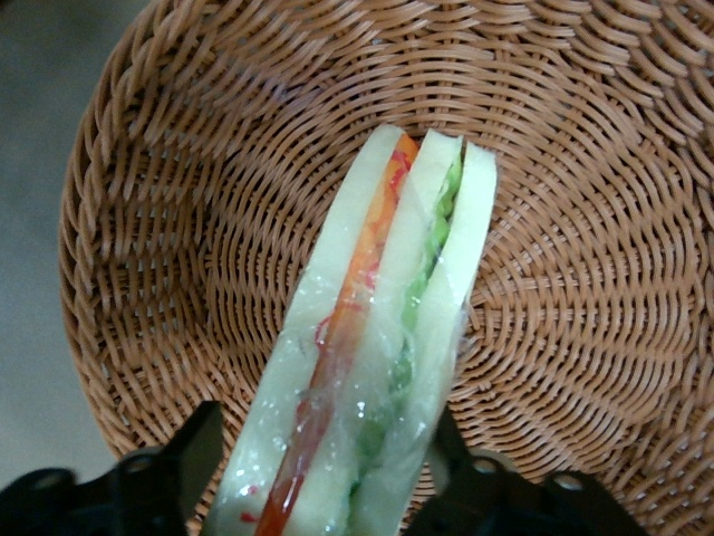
Range to the spot at [402, 66] in mm?

166 mm

What's the camera's distance to the spot at [672, 375] in mm?

181 mm

How far away does the sandwich located at [375, 367] sit from the point where this was shot in mm?

122 mm

